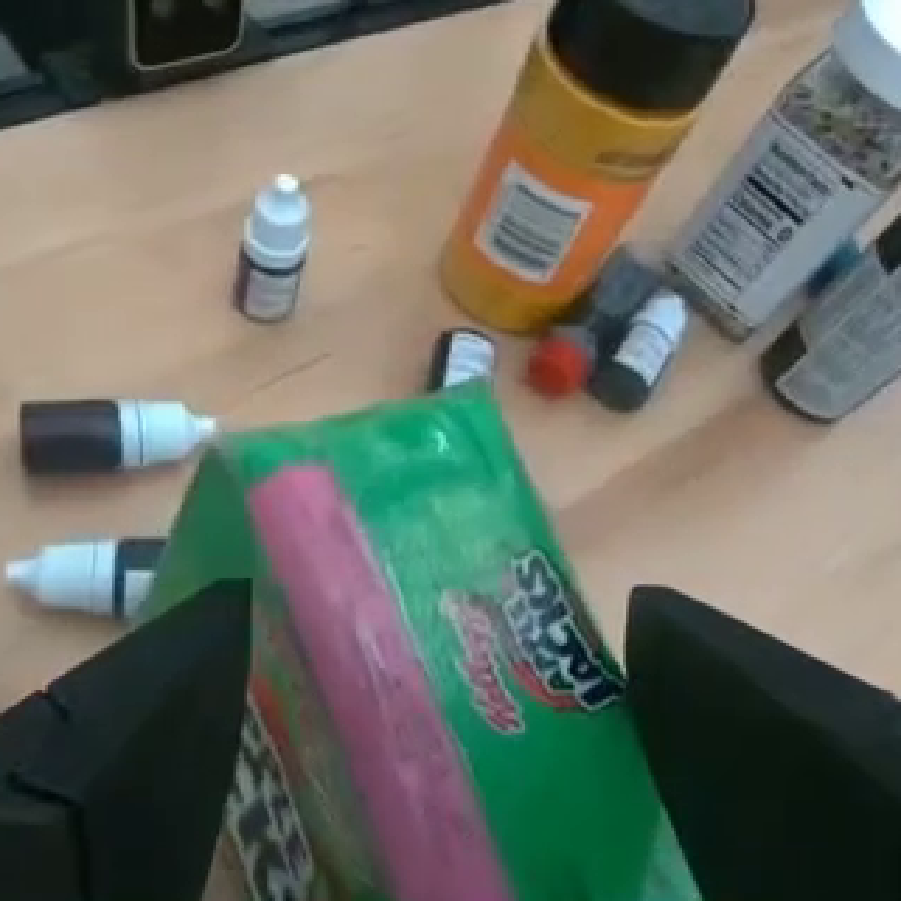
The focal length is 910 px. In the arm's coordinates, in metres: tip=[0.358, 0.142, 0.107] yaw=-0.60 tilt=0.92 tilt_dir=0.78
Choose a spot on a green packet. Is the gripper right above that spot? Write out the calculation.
Green packet: pixel (422, 663)
Spot straight below the gripper: (459, 614)
Error right in the image ≈ -0.007 m
Error up in the image ≈ -0.008 m
Image right, in the arm's axes = (cos(yaw), sin(yaw)) = (cos(-0.60), sin(-0.60)) = (0.825, -0.565)
Image up, in the arm's axes = (-sin(yaw), cos(yaw)) = (0.565, 0.825)
Move = error right × image right + error up × image up = -0.007 × (0.825, -0.565) + (-0.008) × (0.565, 0.825) = (-0.010, -0.003) m
Goal = tip + move = (0.358, 0.142) + (-0.010, -0.003) = (0.348, 0.139) m
Length of the move = √((-0.010)² + (-0.003)²) = 0.010 m
Lined up (within 0.02 m)? 0.010 < 0.02, so yes
